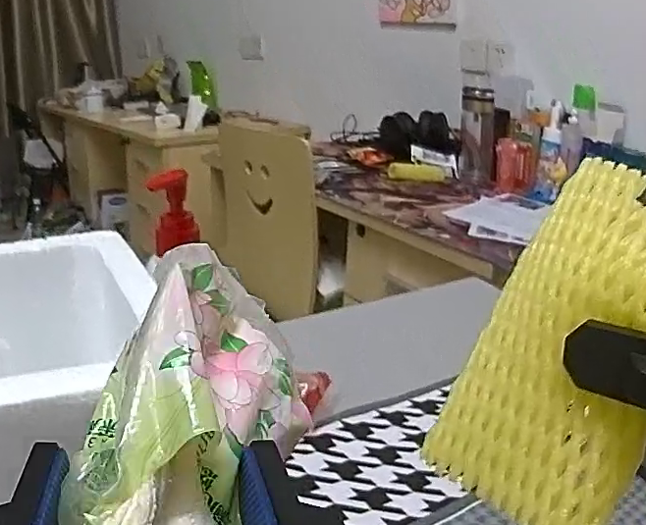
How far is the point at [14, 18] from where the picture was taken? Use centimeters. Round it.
Somewhere near 309 cm.
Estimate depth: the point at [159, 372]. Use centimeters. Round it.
Estimated at 10 cm.
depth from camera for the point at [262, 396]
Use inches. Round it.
The depth is 5 in.
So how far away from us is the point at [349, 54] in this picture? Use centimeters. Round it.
Roughly 186 cm.
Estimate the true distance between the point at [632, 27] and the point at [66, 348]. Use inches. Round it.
My estimate is 50 in.
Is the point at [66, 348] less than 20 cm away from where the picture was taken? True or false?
False
